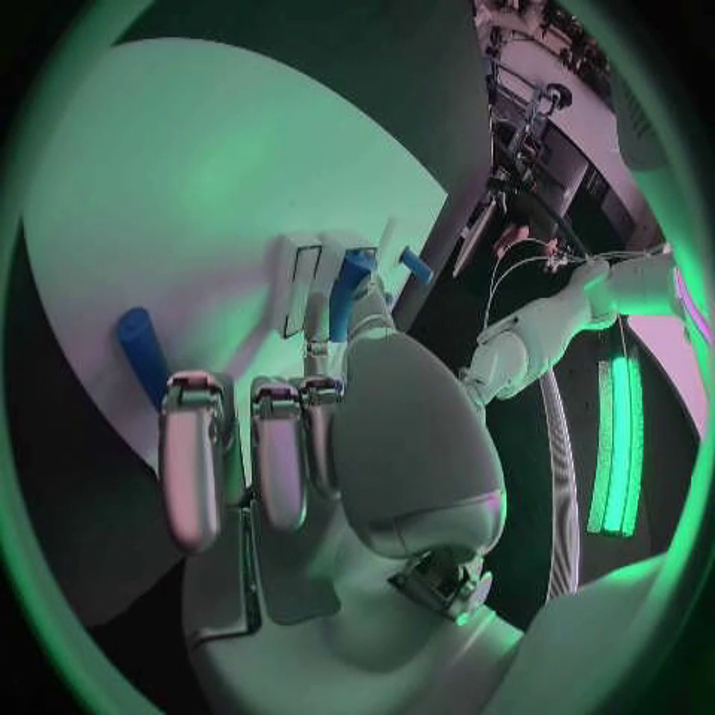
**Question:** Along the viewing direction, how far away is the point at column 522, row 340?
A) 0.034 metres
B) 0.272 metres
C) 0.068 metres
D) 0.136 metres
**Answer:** B

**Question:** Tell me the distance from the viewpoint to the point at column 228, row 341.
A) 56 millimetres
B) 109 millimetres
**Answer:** B

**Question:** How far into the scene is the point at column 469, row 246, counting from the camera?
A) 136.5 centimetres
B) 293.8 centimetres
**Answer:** A

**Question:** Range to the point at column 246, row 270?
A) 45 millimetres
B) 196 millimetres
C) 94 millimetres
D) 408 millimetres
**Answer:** C

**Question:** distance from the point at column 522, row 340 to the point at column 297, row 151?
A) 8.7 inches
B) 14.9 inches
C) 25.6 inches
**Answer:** B

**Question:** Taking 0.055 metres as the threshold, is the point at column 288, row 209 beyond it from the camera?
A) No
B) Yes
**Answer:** B

